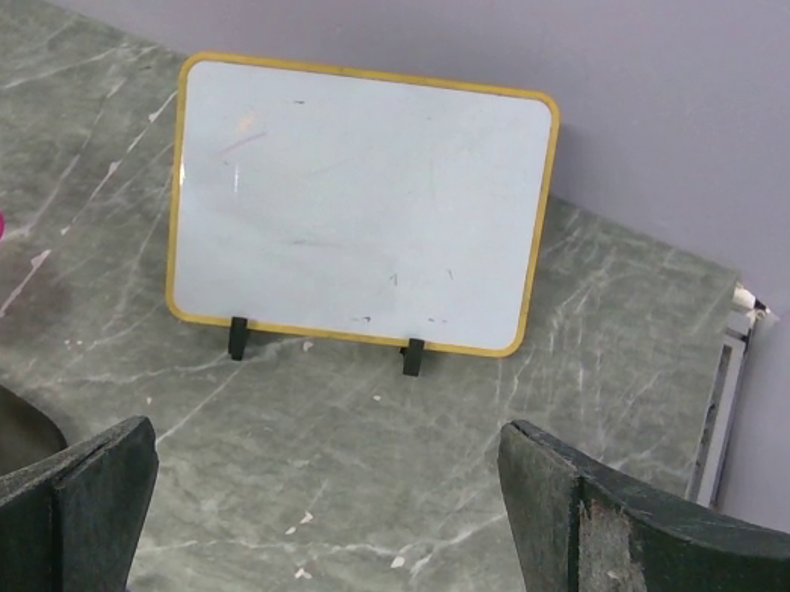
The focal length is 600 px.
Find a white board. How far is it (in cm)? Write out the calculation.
Pixel: (357, 204)
Endpoints: (175, 184), (539, 227)
Apparent size = √((539 − 175)² + (227 − 184)²) = 367 px
Physical size ≈ 29.6 cm
Depth = focal length × physical size / apparent size = 600 × 29.6 / 367 = 48.4 cm
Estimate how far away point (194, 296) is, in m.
0.491
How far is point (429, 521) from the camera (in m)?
0.468
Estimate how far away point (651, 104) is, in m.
0.462
